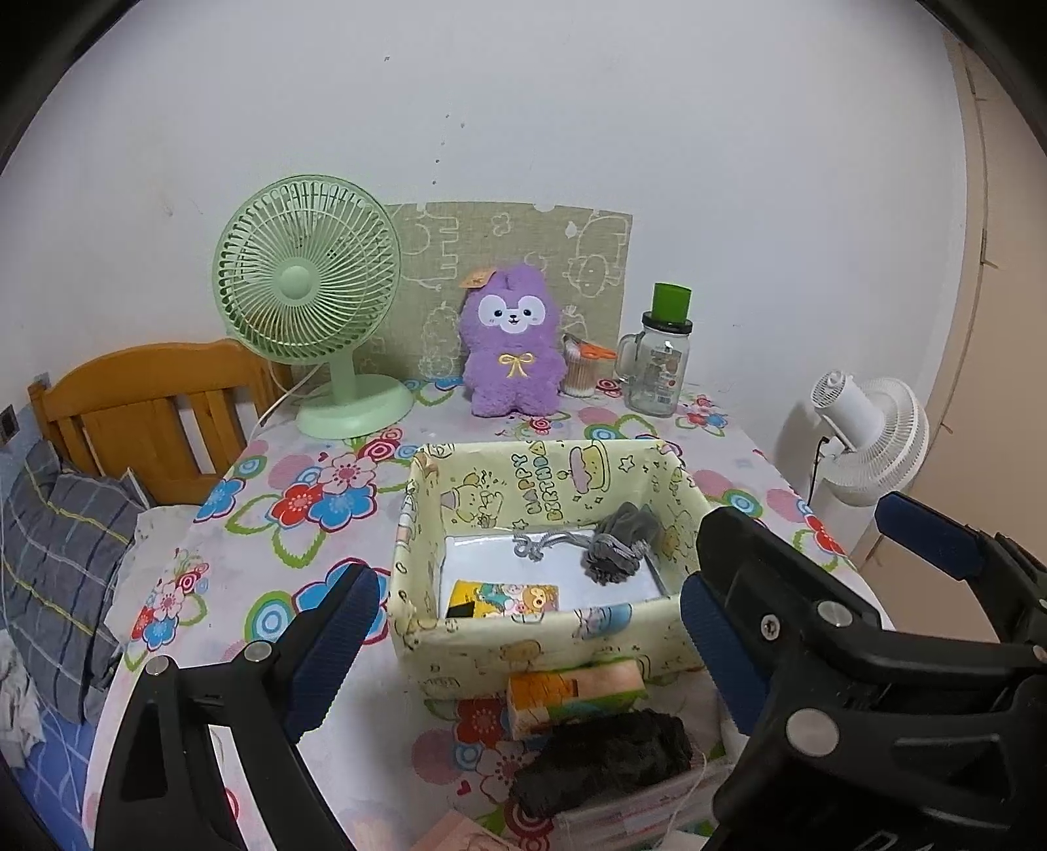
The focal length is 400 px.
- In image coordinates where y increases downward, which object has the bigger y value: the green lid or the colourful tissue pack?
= the colourful tissue pack
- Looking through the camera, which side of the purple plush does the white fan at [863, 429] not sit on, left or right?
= left
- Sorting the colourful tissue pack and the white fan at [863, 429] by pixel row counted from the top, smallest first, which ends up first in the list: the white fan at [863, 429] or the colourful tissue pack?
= the white fan
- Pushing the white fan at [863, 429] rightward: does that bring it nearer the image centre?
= no
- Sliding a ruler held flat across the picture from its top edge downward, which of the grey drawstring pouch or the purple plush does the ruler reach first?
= the purple plush
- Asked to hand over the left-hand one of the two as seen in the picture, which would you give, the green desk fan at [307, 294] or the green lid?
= the green desk fan
